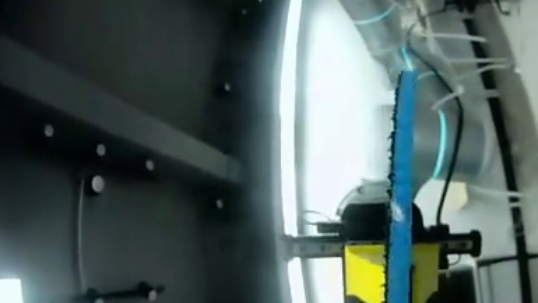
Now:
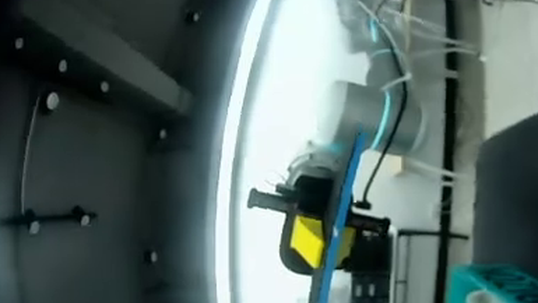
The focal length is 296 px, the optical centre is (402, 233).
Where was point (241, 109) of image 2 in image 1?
[294, 170]
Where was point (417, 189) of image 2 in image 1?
[485, 216]
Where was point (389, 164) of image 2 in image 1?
[453, 194]
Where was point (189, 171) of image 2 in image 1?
[254, 237]
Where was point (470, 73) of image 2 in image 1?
[509, 87]
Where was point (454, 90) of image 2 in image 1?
[499, 108]
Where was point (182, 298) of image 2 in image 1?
out of view
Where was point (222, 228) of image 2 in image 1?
[298, 288]
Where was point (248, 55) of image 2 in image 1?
[287, 114]
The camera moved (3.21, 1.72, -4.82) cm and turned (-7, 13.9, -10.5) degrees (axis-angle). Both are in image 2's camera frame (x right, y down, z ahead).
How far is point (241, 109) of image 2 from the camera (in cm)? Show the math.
In image 1: (294, 170)
Lens distortion: too large to triangulate
Depth by eye ≈ 268.1 cm
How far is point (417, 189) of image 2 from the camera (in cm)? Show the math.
In image 1: (485, 216)
Lens distortion: small
Without the rotation = (485, 216) rotated by (7, -13.9, 10.5) degrees = (417, 189)
Disparity in x = 417 - 417 = 0 px, too small to triangulate
Depth by eye ≈ 323.0 cm
